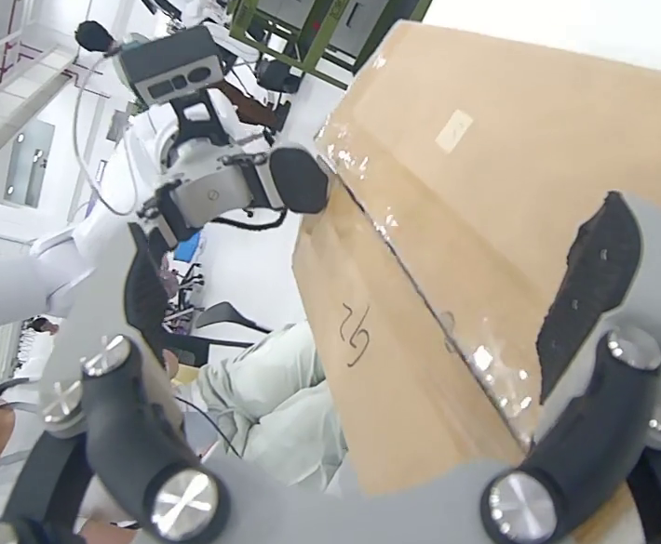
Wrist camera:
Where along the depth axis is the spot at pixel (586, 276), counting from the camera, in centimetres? around 8.4 centimetres
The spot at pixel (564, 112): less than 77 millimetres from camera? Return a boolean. false
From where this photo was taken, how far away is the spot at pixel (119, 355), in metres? around 0.083 metres
